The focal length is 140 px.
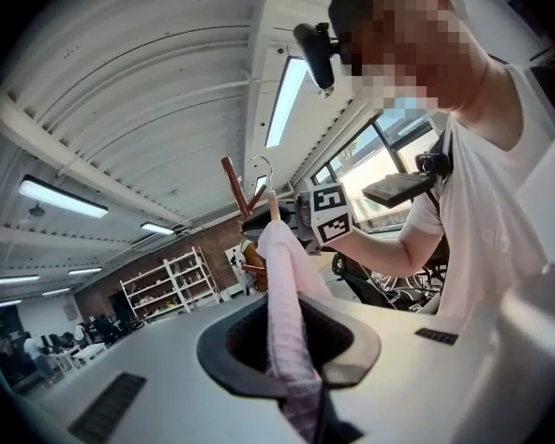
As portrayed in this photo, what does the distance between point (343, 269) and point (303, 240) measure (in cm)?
55.6

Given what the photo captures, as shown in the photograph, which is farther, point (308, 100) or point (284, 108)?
point (308, 100)

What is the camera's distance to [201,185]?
2.831m

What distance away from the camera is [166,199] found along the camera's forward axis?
2.662 metres

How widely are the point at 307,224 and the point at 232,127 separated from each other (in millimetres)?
2062

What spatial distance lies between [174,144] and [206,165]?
2.553ft

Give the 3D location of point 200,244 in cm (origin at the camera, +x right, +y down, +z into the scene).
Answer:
(-236.7, 66.2, 402.4)

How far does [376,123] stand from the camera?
6.445 ft

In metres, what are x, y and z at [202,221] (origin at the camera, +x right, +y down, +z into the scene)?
(-2.339, -0.023, 4.128)

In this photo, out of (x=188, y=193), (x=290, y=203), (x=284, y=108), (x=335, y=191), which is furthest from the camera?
(x=188, y=193)

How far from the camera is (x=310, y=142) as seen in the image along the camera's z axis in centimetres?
285.1

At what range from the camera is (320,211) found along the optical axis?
0.749 ft

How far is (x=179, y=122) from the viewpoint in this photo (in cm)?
123.8

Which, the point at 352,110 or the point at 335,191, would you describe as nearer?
the point at 335,191

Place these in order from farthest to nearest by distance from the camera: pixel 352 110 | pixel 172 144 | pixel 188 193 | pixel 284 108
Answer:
pixel 188 193 > pixel 352 110 > pixel 172 144 > pixel 284 108

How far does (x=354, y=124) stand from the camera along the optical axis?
2.093 meters

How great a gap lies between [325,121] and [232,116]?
1676 mm

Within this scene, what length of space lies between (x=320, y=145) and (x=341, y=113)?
94.0 cm

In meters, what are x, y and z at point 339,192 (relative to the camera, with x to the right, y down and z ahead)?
(0.107, -0.051, 0.228)

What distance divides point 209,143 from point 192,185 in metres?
1.218

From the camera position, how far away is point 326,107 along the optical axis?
1830 mm

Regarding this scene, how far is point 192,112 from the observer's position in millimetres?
1209
